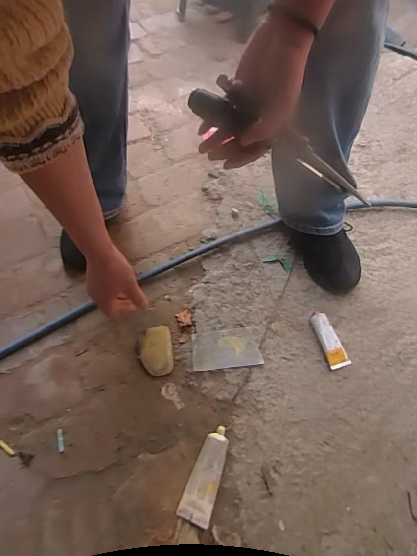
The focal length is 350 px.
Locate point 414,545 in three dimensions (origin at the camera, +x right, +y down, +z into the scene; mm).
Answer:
(295, 384, 504)

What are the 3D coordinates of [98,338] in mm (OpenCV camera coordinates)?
(-217, 120, 690)

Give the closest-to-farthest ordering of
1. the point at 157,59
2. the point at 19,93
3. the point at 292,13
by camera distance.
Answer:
the point at 19,93, the point at 292,13, the point at 157,59

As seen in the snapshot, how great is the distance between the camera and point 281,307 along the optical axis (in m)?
0.691

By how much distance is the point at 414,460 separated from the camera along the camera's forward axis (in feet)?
1.834

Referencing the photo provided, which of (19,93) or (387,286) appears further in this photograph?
(387,286)

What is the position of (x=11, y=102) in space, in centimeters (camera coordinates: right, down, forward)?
(-15.5, -13.8, 27.7)

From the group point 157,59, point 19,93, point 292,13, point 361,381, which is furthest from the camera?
point 157,59

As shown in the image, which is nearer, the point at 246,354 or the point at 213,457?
the point at 213,457

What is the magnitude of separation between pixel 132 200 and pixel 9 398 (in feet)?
1.614

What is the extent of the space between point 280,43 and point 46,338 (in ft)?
2.045

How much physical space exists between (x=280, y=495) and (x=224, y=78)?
580mm

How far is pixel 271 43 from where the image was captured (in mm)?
350

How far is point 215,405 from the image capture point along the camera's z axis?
616 millimetres

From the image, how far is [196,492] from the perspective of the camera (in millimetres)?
537

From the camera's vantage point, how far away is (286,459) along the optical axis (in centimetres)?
56.5

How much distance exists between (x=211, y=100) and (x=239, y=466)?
1.753 feet

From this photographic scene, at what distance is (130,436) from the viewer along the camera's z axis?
0.603m

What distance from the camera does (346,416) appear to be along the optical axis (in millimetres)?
595

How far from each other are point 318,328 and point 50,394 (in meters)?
0.500

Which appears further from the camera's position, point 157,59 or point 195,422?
point 157,59

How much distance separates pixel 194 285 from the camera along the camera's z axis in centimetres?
73.6

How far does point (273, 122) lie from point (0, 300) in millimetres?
642
